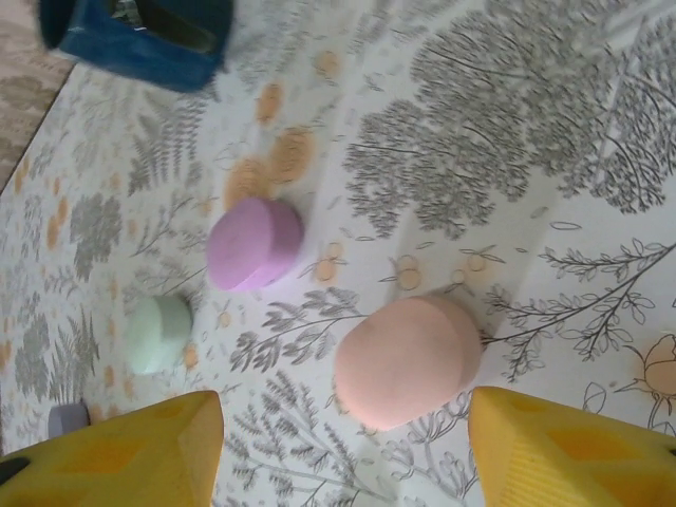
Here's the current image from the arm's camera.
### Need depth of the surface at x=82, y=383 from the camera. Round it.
About 41 centimetres

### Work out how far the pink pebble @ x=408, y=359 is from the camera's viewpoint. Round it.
About 14 centimetres

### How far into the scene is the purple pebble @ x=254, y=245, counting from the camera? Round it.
About 20 centimetres

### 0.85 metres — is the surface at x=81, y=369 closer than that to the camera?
Yes

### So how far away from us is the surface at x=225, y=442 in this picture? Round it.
About 25 centimetres

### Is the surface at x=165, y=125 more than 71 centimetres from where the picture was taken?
No

